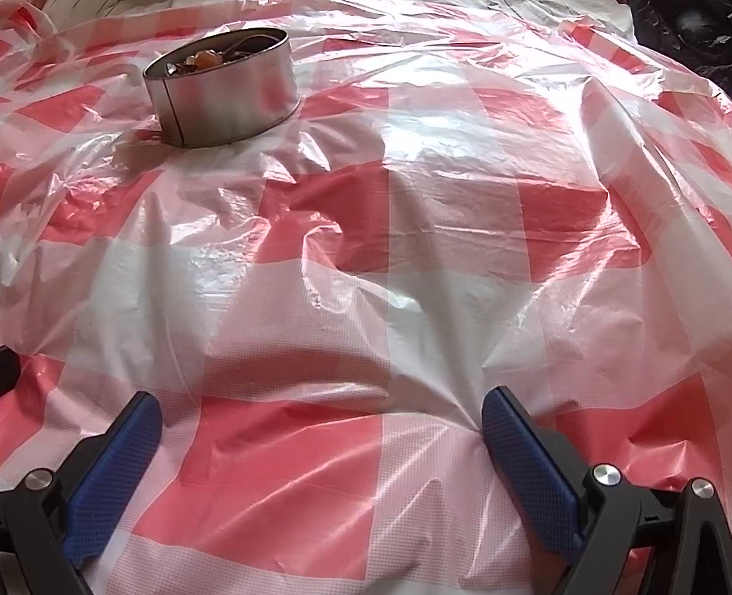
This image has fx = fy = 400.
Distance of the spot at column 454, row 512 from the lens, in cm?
about 9.0 centimetres

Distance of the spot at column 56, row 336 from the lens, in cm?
about 11.3 centimetres

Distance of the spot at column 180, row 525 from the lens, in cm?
about 8.0 centimetres

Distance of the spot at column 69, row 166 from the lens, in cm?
about 16.7 centimetres

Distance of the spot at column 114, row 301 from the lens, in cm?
about 12.4 centimetres

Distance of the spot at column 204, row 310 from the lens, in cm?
about 12.7 centimetres

